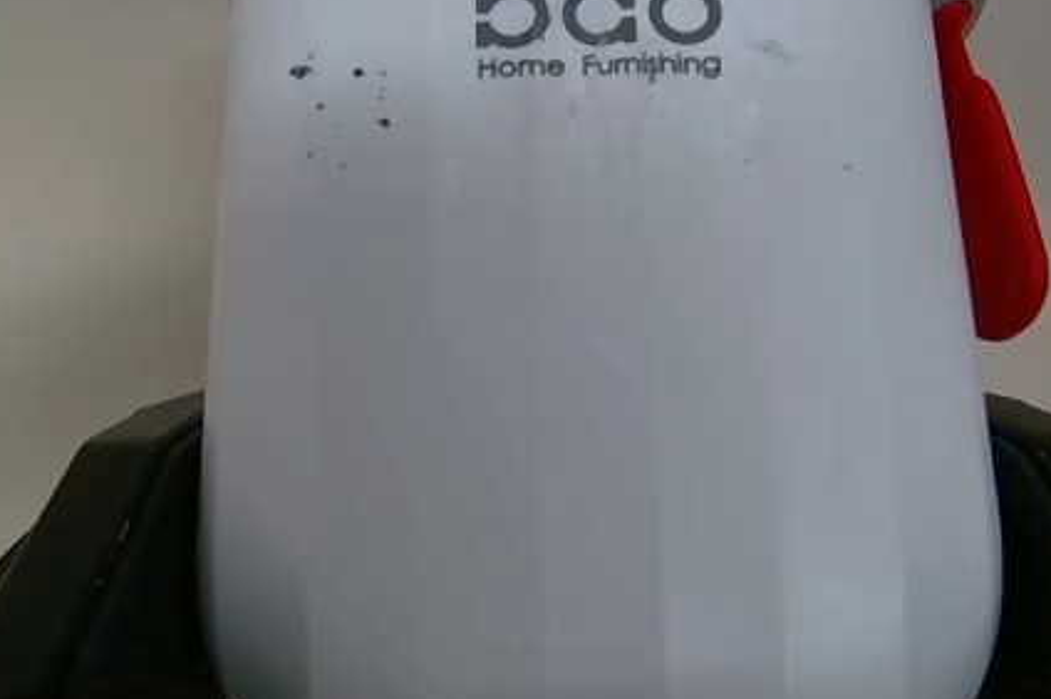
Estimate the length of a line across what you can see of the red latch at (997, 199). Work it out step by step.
Real span ≈ 3.1 cm
Opposite edges: (969, 5), (1017, 332)
Span in the image = √((1017 − 969)² + (332 − 5)²) = 331 px
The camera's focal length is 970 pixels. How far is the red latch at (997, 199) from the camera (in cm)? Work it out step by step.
Depth = focal length × real span ÷ span in the image = 970 × 3.1 ÷ 331 = 9.1 cm
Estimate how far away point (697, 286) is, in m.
0.070
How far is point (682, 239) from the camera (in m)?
0.070
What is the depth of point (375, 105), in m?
0.075
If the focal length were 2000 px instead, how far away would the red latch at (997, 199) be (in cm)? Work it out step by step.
Depth = focal length × real span ÷ span in the image = 2000 × 3.1 ÷ 331 = 18.7 cm
